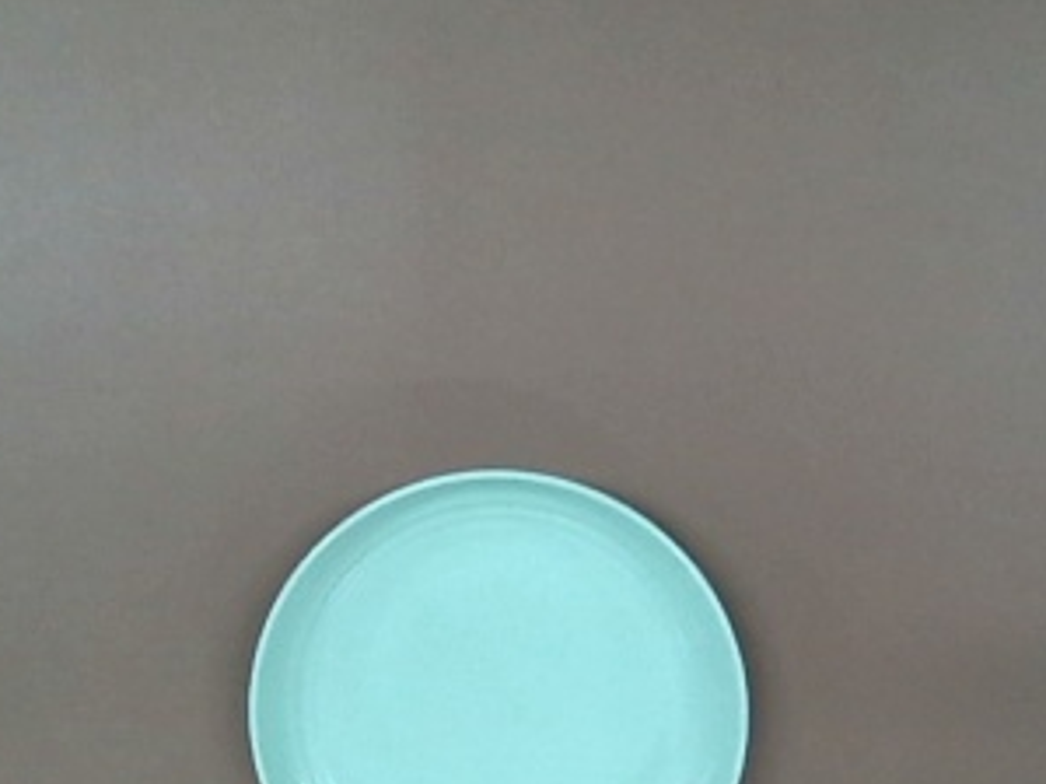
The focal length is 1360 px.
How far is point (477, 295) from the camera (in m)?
0.54
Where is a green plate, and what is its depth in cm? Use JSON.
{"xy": [498, 670], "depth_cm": 55.7}
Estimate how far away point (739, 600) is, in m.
0.55
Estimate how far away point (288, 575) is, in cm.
55.9
